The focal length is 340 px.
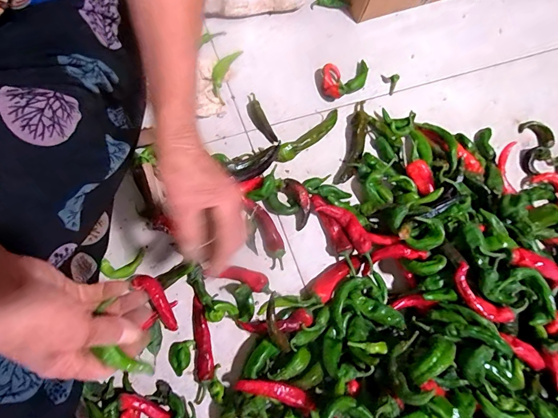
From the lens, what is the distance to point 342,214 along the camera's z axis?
0.531 m

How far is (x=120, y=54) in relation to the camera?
332mm

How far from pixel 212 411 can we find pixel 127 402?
0.370ft

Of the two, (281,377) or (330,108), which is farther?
(330,108)

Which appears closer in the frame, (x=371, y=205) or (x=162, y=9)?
(x=162, y=9)

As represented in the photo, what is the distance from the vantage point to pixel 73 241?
30.2cm

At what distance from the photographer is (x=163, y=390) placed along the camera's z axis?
0.440 metres

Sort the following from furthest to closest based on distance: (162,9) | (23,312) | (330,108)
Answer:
(330,108) > (162,9) > (23,312)

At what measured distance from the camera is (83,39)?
28.9 centimetres

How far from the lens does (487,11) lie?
2.508 feet

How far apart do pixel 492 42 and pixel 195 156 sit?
0.740 metres

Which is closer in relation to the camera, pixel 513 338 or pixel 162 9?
pixel 162 9

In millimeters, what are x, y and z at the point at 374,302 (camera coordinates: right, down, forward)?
(134, 132, 492)

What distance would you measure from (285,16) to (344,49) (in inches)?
5.41

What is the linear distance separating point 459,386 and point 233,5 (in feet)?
2.274

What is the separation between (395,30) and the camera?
2.339 feet

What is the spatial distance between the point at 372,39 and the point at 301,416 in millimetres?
672

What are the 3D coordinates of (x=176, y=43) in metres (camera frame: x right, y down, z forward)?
(-0.091, -0.147, 0.297)

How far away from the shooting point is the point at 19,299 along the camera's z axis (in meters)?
0.200

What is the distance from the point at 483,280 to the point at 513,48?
54.6 centimetres

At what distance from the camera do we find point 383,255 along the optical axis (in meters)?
0.524

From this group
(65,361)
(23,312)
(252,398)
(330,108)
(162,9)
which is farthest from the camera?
(330,108)

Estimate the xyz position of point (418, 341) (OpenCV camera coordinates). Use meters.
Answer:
(0.188, 0.181, 0.477)
